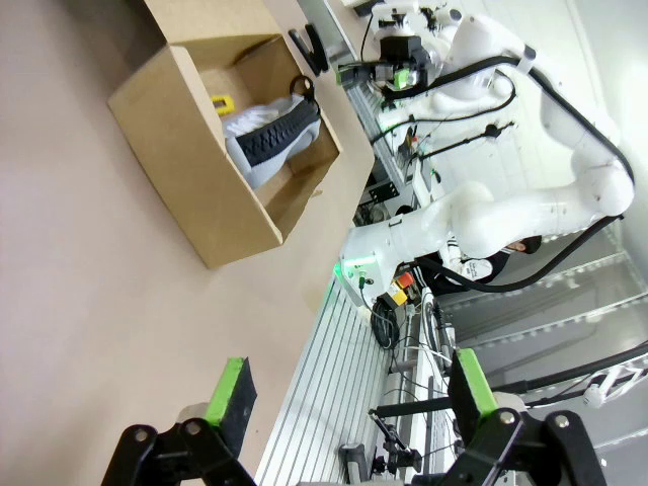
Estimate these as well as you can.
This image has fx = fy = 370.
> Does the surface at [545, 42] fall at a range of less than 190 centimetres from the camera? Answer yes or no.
No.
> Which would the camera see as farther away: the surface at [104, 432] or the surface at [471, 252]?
surface at [471, 252]
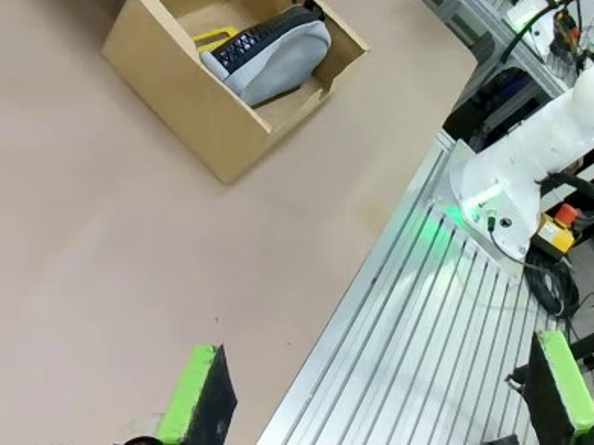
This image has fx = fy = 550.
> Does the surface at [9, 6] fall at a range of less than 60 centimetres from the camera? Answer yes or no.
Yes.
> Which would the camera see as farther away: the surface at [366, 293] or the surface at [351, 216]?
surface at [366, 293]
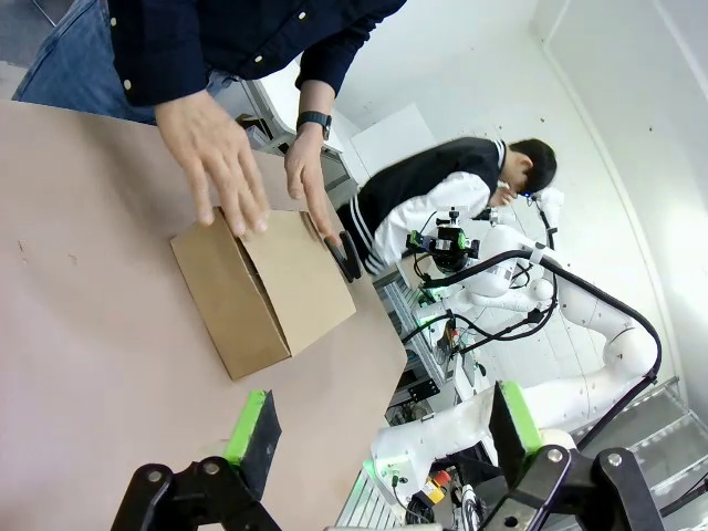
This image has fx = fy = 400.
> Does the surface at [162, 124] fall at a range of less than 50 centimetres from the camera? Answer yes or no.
Yes.
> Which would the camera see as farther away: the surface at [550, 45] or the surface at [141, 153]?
surface at [550, 45]
